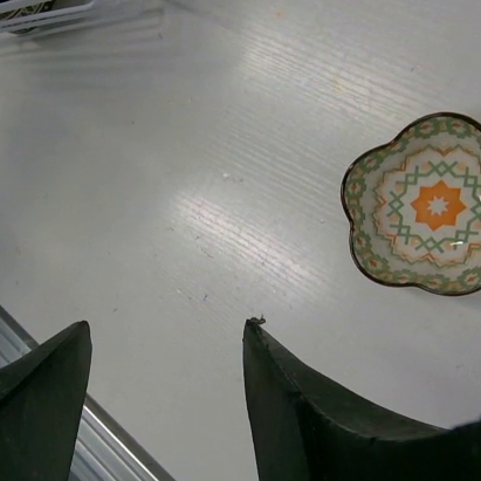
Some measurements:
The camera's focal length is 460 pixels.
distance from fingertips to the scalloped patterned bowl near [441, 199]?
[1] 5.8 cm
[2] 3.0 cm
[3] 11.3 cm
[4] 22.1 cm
[4] 22.1 cm
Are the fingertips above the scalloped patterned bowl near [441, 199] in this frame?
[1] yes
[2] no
[2] no
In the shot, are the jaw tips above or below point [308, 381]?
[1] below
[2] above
[2] above
